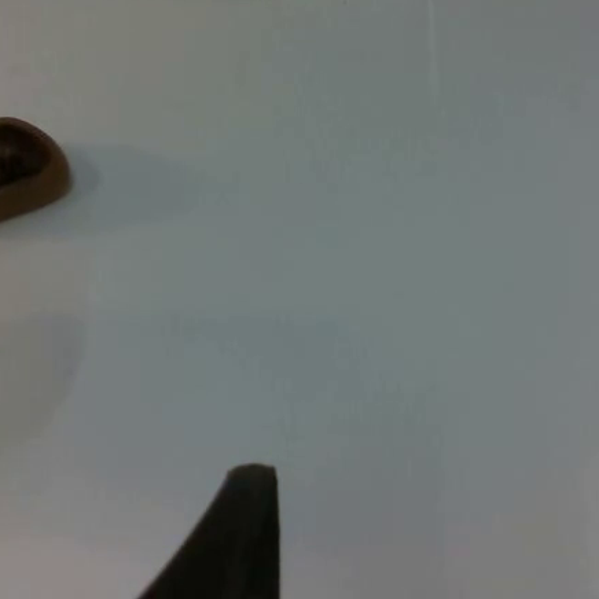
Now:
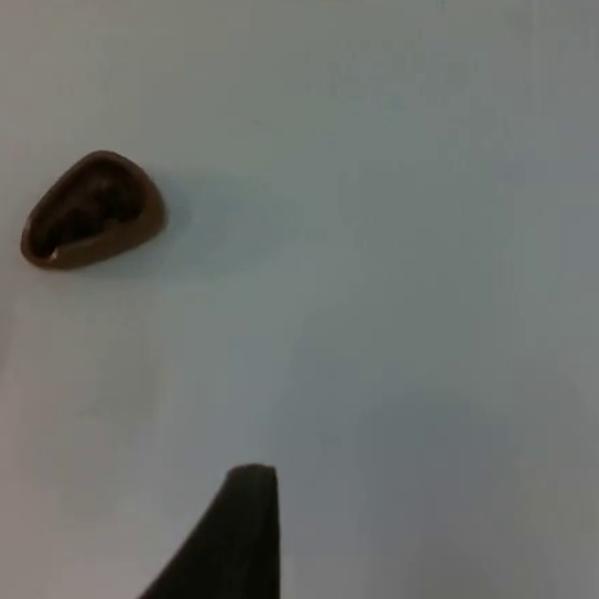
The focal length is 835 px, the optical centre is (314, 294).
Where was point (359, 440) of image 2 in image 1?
[275, 368]
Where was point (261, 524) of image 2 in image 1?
on the gripper
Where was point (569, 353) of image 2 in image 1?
[481, 280]
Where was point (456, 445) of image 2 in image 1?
[375, 366]
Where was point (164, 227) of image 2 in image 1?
[70, 189]
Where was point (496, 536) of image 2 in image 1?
[419, 445]
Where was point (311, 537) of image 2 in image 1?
[227, 460]
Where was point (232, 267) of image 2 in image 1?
[142, 222]
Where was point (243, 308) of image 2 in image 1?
[153, 257]
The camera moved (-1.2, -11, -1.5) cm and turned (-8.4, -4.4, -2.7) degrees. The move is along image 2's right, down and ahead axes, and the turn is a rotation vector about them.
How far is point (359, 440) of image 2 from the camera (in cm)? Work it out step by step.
In image 1: (275, 368)
Lens distortion: small
With the camera's turn undone = (275, 368) rotated by (8.4, 4.4, 2.7) degrees = (339, 245)
Shift in y = 245 - 440 = -195 px
Pixels from centre = 245 - 294 = -49 px
Depth = (focal length · move down - pixels from centre · move ahead) / shift = (835 · (-11) - (-49) · (-1.5)) / (-195) = (-9185 - 73.5) / (-195) = -9258.5 / (-195) = 47.5 cm
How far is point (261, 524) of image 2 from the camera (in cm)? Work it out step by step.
In image 1: it moves with the camera, so can't triangulate
Estimated depth ≈ 9.8 cm
